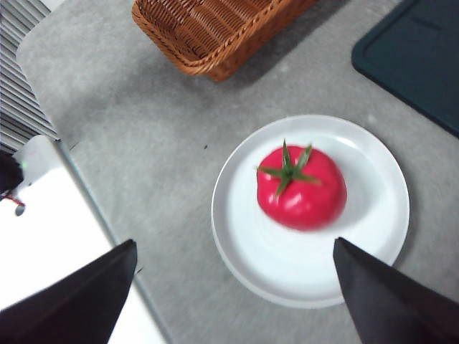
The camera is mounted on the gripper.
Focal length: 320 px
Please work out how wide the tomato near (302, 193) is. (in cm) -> 8.1
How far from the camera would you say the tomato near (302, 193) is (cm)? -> 26.6
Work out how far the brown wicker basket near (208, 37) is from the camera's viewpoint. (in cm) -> 45.0
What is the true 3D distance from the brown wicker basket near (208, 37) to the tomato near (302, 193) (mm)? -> 289
